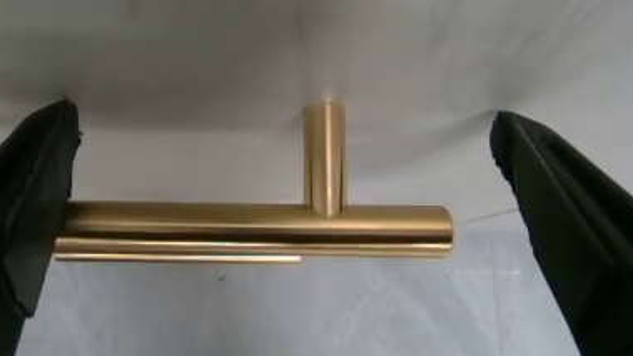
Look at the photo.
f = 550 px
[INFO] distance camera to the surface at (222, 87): 12.6 cm
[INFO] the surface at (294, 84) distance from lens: 12.7 cm
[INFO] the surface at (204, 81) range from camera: 12.2 cm
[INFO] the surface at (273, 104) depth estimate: 13.8 cm
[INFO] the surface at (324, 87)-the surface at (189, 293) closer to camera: The surface at (324, 87)
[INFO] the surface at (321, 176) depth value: 13.2 cm
